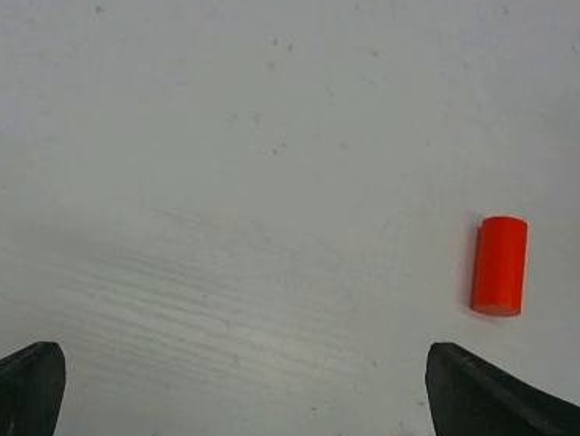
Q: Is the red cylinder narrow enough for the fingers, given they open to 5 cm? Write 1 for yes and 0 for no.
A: 1
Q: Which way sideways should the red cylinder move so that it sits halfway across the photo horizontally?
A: Left.
